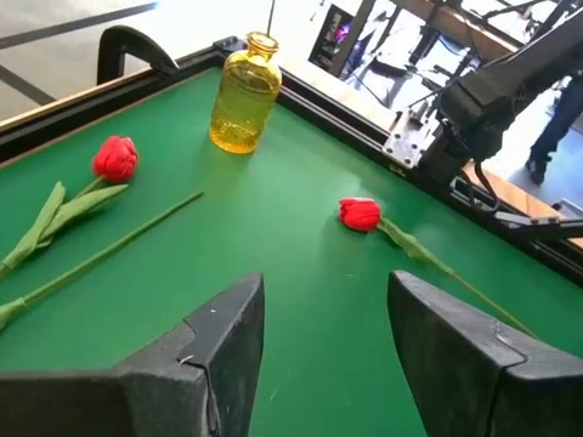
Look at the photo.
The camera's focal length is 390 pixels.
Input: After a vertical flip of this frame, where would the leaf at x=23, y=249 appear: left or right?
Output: left
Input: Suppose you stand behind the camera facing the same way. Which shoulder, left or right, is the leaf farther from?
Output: right
